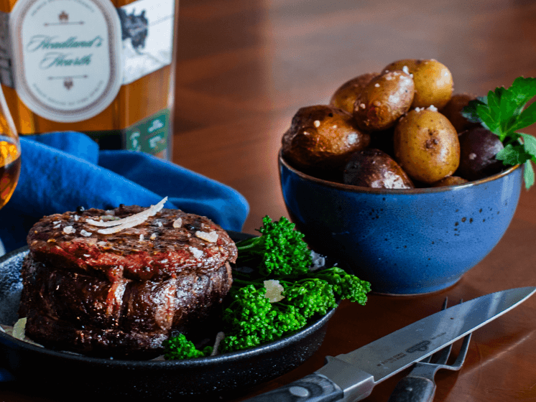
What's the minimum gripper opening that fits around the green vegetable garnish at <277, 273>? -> I'd say 4.5 cm.
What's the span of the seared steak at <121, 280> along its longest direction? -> I'd guess 9.1 cm.
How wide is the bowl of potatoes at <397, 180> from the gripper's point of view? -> I'd say 11.0 cm.
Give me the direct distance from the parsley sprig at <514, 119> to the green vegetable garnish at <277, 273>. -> About 13.8 cm, straight-line.
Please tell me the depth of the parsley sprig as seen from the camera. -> It's roughly 59.6 cm from the lens.
